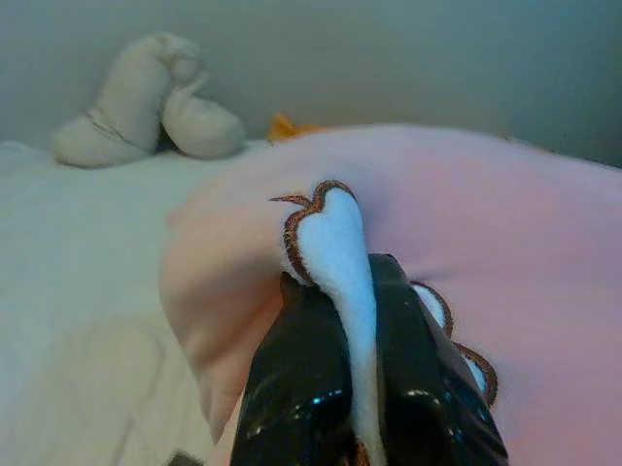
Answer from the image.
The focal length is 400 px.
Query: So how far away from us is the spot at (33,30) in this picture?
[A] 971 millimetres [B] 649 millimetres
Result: [A] 971 millimetres
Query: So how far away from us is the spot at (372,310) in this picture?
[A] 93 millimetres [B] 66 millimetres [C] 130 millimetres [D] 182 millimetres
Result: [B] 66 millimetres
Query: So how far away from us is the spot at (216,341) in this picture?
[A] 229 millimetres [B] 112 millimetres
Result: [B] 112 millimetres
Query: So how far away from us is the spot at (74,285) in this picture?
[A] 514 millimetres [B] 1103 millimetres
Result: [A] 514 millimetres
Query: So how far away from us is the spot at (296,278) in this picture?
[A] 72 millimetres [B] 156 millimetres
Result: [A] 72 millimetres
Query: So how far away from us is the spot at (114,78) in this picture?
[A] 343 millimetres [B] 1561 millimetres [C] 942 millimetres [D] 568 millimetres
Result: [C] 942 millimetres
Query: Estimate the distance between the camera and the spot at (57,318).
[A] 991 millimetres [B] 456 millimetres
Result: [B] 456 millimetres
